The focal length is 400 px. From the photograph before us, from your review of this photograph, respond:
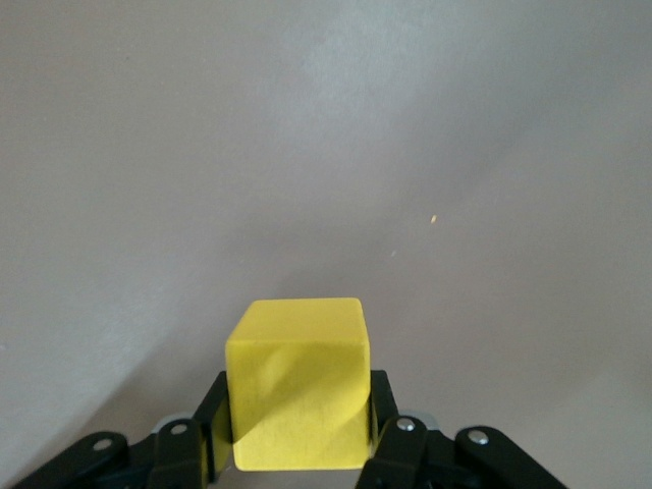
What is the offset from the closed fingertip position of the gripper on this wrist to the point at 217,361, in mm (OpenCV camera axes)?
(-89, 44, 191)

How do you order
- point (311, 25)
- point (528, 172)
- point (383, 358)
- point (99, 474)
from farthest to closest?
point (383, 358)
point (528, 172)
point (311, 25)
point (99, 474)

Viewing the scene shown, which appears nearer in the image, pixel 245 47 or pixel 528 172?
pixel 245 47

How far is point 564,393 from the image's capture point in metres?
0.37

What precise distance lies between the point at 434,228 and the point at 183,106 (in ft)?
0.75

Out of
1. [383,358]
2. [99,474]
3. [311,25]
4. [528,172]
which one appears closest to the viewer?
[99,474]

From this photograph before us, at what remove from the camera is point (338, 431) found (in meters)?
0.13

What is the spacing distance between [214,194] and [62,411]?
0.25 metres

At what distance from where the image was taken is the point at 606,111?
32.0cm

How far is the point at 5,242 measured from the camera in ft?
1.08

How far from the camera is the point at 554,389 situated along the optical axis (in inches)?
14.53

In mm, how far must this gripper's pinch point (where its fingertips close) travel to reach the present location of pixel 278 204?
193

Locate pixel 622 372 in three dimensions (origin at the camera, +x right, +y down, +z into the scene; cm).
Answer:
(27.7, 11.9, 36.7)

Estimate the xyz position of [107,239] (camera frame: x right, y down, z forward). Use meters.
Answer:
(-0.187, -0.005, 0.331)

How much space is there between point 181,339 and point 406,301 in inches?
8.00

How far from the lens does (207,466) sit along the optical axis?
118 millimetres

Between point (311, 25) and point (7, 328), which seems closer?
point (311, 25)

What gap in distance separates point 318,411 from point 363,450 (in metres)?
0.02

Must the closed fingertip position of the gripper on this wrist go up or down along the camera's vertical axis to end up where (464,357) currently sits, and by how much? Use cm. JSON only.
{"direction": "down", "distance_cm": 4.2}

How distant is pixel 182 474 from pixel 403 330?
28.5 centimetres

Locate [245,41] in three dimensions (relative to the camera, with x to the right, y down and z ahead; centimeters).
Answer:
(-6.5, -15.9, 30.4)

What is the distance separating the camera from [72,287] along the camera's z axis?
0.34 metres

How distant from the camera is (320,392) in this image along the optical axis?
13.2cm

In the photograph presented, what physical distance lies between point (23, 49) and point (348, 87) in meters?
0.25

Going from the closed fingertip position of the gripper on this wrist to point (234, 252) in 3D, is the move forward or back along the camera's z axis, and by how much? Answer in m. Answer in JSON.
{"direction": "forward", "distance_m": 0.172}

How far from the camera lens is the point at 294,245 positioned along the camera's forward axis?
33.6 cm
